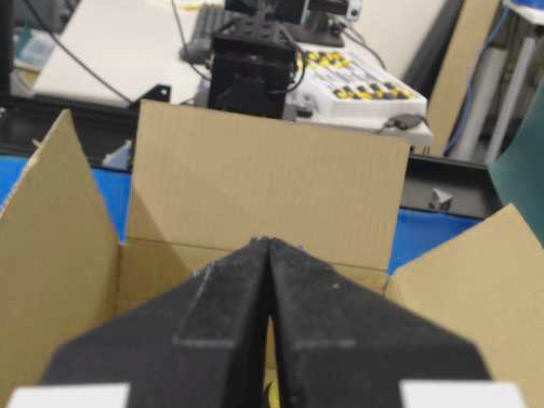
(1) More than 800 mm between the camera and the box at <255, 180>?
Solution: Nope
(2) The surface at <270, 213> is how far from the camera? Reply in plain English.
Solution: I'd say 456 mm.
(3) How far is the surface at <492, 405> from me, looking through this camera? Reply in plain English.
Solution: Looks like 79 mm.
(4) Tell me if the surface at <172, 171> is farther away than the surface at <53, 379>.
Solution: Yep
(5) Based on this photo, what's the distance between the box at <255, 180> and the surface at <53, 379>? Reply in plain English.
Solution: ~364 mm
